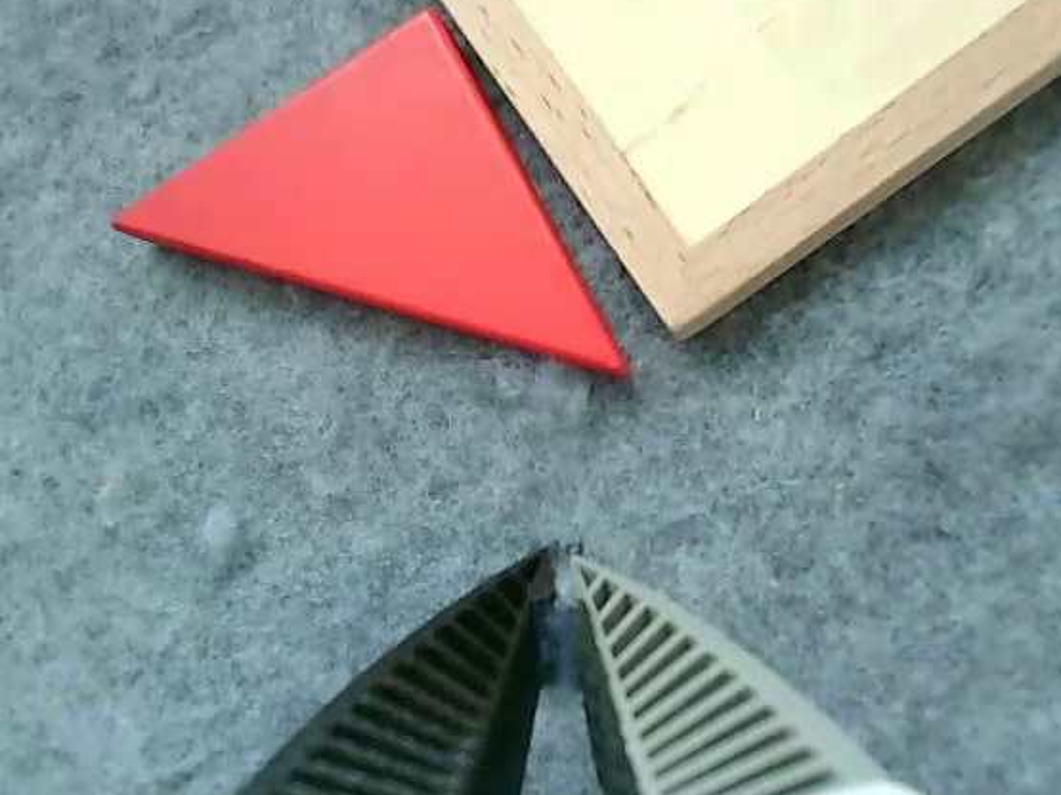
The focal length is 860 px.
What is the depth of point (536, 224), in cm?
13.5
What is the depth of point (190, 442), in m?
0.157
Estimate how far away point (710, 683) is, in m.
0.097
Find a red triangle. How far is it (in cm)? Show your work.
Pixel: (379, 192)
Edge pixels: (369, 302), (446, 33)
Size in the image = sqrt((446 - 369)**2 + (302 - 33)**2) = 280 px
True size ~ 4.5 cm
Depth = focal length * true size / size in the image = 860 * 4.5 / 280 = 13.8 cm
